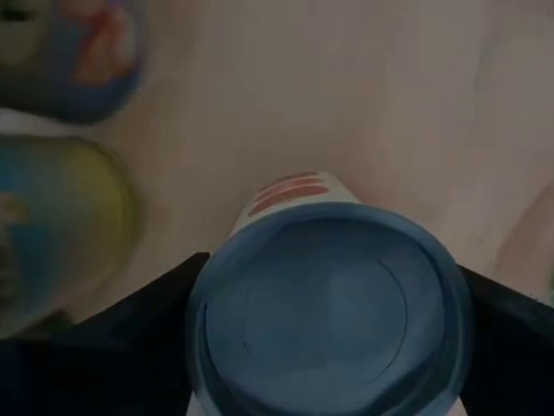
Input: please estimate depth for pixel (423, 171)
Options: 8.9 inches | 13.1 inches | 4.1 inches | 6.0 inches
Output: 6.0 inches
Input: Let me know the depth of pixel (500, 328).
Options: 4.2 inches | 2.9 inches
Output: 2.9 inches
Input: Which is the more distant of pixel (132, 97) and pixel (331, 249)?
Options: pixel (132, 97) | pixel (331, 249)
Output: pixel (132, 97)
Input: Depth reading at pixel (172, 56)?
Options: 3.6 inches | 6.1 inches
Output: 6.1 inches
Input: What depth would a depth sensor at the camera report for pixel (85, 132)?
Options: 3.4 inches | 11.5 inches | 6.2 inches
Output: 6.2 inches
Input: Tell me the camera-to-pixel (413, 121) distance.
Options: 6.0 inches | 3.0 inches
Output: 6.0 inches
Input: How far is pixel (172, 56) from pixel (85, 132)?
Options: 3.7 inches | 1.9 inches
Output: 1.9 inches
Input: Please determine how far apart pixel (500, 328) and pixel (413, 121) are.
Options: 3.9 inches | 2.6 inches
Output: 3.9 inches
